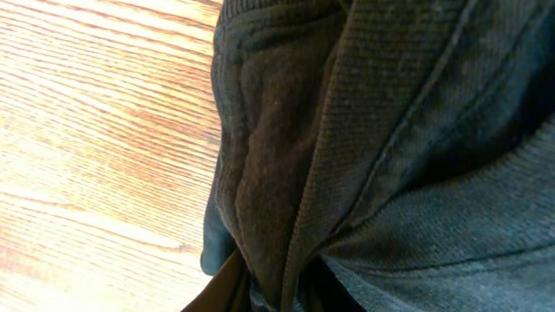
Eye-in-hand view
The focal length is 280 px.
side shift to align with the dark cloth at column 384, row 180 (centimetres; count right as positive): 4.4
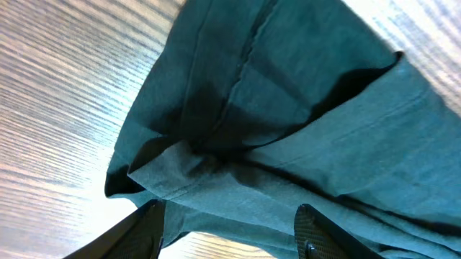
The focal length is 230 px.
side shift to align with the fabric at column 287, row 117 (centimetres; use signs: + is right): 3.4
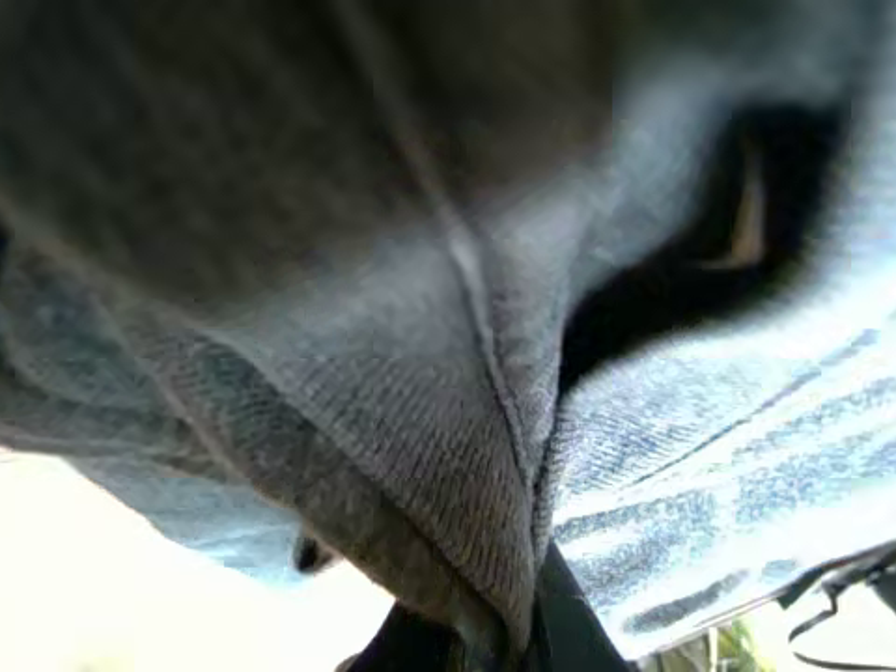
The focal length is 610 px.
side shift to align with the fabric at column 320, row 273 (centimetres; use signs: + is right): -2.5
